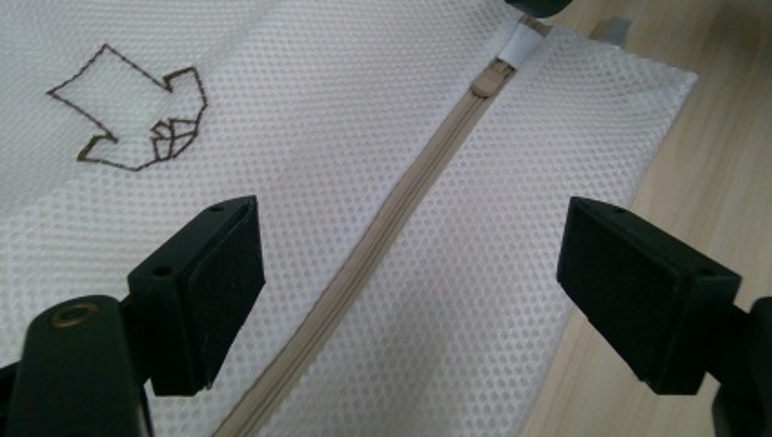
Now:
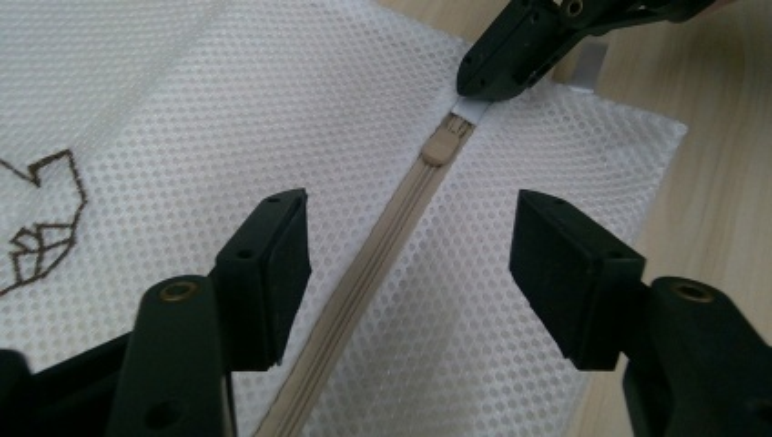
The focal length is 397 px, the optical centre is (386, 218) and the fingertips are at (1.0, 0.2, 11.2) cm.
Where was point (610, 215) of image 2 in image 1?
[627, 145]
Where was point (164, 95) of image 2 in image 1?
[268, 29]
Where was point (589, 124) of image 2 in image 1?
[614, 72]
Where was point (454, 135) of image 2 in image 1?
[499, 75]
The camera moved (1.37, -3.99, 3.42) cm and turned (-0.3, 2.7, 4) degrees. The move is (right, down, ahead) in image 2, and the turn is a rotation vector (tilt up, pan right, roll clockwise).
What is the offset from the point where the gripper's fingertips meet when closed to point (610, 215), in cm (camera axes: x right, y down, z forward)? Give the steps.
Same point in image 1: (627, 145)
Lens distortion: small
Without the rotation = (627, 145) rotated by (0.3, -2.7, -4) degrees = (597, 129)
Parallax in y = 129 - 215 = -86 px
Pixels from centre = 129 - 218 = -89 px
Depth = (focal length * move down - pixels from centre * move ahead) / parallax = (397 * (-3.99) - (-89) * 3.42) / (-86) = (-1584.03 - (-304.38)) / (-86) = -1279.65 / (-86) = 14.9 cm
Right of the camera = (x - centre x) * depth / focal length = (610 - 386) * 14.9 / 397 = 8.4 cm
Down from the camera = (y - centre y) * depth / focal length = (215 - 218) * 14.9 / 397 = -0.1 cm
From the fingertips = (right, down, depth) - fingertips = (8.4, -0.1, 14.9) - (1.0, 0.2, 11.2) = (7.4, -0.3, 3.7) cm
If I closed now, would that point be between the fingertips? no
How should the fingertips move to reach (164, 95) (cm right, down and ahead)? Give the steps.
Same point in image 1: (268, 29)
Lens distortion: small
Without the rotation = (268, 29) rotated by (0.3, -2.7, -4) degrees = (234, 33)
Parallax in x = 234 - 164 = 70 px
Pixels from centre = 234 - 386 = -152 px
Depth = (focal length * move right - pixels from centre * move ahead) / parallax = (397 * 1.37 - (-152) * 3.42) / 70 = (543.89 - (-519.84)) / 70 = 1063.73 / 70 = 15.2 cm
Right of the camera = (x - centre x) * depth / focal length = (164 - 386) * 15.2 / 397 = -8.5 cm
Down from the camera = (y - centre y) * depth / focal length = (95 - 218) * 15.2 / 397 = -4.7 cm
From the fingertips = (right, down, depth) - fingertips = (-8.5, -4.7, 15.2) - (1.0, 0.2, 11.2) = (-9.5, -4.9, 4.0) cm
If I closed now, would that point be between the fingertips? no
